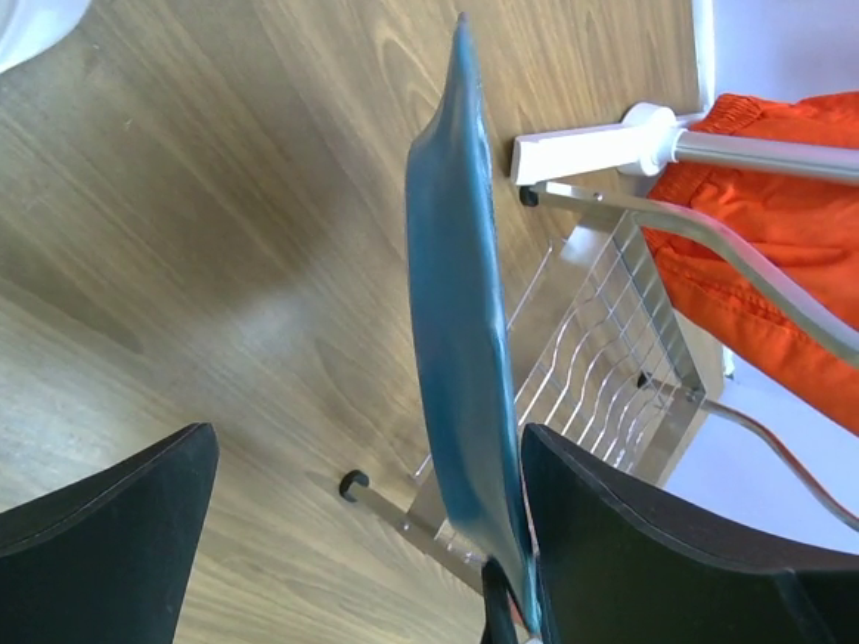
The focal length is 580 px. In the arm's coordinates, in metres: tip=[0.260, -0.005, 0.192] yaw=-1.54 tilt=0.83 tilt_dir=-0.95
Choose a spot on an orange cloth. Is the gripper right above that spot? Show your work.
Orange cloth: pixel (802, 222)
Spot straight below the gripper: (121, 279)
Offset right in the picture ≈ 0.446 m
Offset up in the picture ≈ -0.014 m (measured in the arm's xy plane; from this camera angle, the point appears above the landing spot)
Picture right, in the arm's axes = (cos(yaw), sin(yaw)) = (cos(-1.54), sin(-1.54)) = (0.031, -1.000)
Picture up, in the arm's axes = (-sin(yaw), cos(yaw)) = (1.000, 0.031)
Move = offset right × picture right + offset up × picture up = 0.446 × (0.031, -1.000) + (-0.014) × (1.000, 0.031) = (0.000, -0.446) m
Goal = tip + move = (0.260, -0.005) + (0.000, -0.446) = (0.260, -0.451) m
Distance to move = √(0.000² + (-0.446)²) = 0.446 m
Lined up (within 0.02 m)? 0.446 ≥ 0.02, so no
